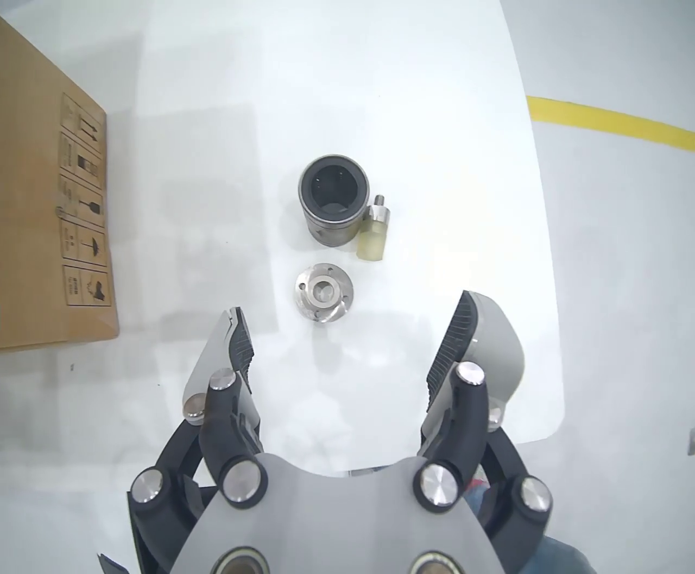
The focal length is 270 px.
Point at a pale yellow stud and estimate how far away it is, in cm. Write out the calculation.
Pixel: (373, 234)
Endpoints: (367, 260), (379, 194)
Size in pixels = √((379 - 367)² + (260 - 194)²) = 67 px
Physical size ≈ 6.6 cm
Distance from the camera = focal length · physical size / size in pixels = 270 · 6.6 / 67 = 26.6 cm
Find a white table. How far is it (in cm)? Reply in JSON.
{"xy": [412, 108], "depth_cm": 27.0}
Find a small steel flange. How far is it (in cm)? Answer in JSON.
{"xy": [324, 292], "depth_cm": 24.3}
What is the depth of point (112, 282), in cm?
24.7
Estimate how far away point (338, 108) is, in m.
0.266
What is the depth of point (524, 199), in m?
0.273
